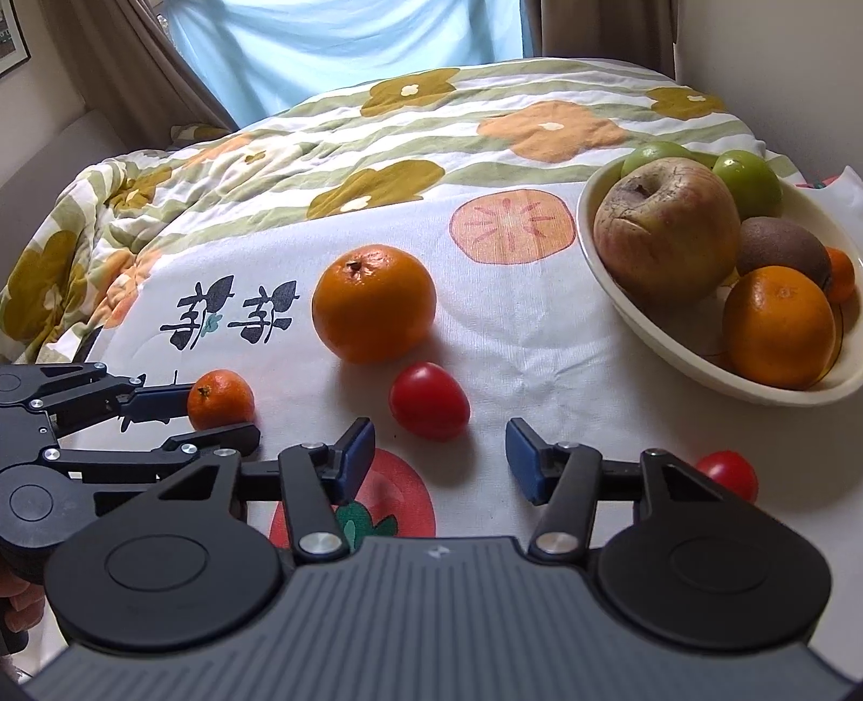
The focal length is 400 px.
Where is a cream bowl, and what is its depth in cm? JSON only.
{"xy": [637, 318], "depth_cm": 14.8}
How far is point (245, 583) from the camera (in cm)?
4.3
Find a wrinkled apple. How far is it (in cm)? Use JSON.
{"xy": [666, 229], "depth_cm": 13.7}
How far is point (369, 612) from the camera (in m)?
0.042
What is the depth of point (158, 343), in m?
0.255
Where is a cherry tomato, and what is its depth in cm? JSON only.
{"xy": [429, 400], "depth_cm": 16.1}
